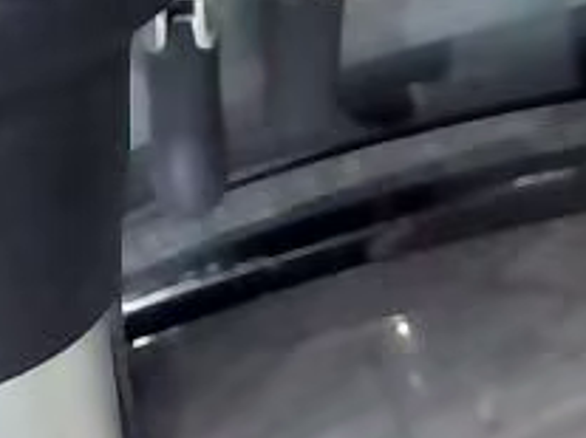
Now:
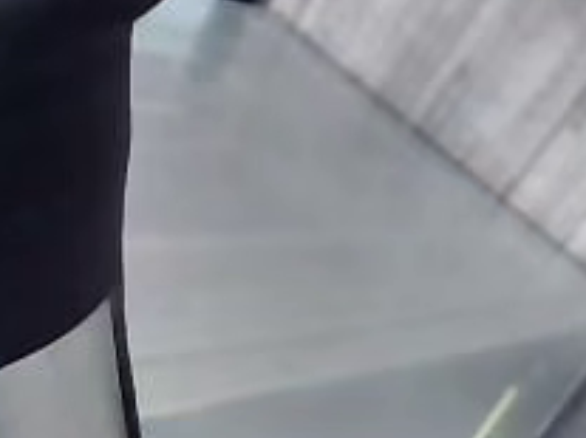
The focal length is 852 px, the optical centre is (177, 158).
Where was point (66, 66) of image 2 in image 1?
on the gripper
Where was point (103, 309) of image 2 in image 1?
on the gripper
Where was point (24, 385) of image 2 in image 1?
on the gripper
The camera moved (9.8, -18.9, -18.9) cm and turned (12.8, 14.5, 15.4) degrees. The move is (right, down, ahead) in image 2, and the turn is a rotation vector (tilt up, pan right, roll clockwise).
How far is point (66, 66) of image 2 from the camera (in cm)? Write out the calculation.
Match in image 1: it moves with the camera, so can't triangulate
Estimated depth ≈ 5.9 cm
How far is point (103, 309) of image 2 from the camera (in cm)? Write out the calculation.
Match in image 1: it moves with the camera, so can't triangulate
Estimated depth ≈ 7.0 cm
